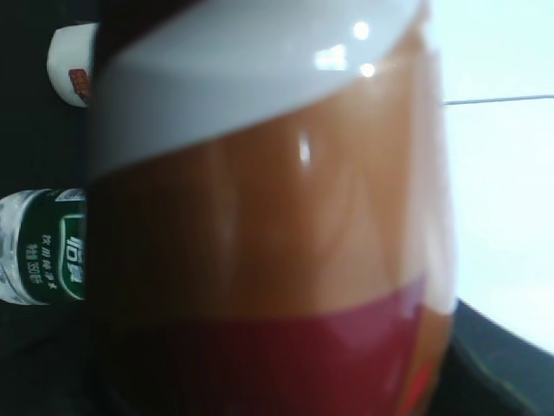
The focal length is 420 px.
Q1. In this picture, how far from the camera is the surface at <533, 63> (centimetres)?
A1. 32.7

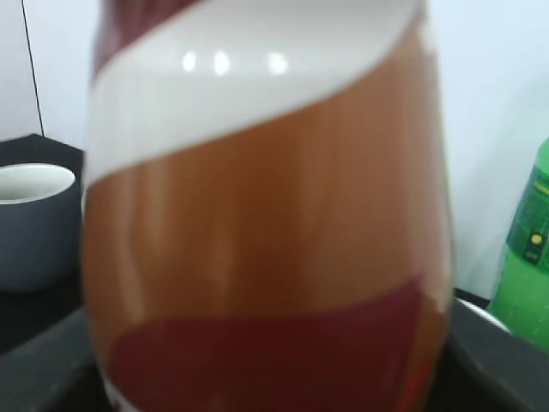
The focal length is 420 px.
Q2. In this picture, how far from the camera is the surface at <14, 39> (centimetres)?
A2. 56.6

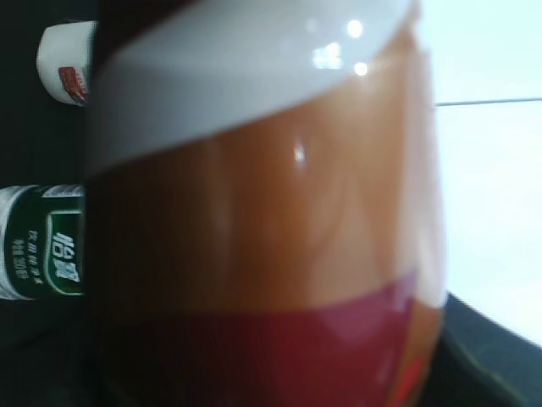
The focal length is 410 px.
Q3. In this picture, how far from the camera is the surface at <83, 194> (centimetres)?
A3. 15.9

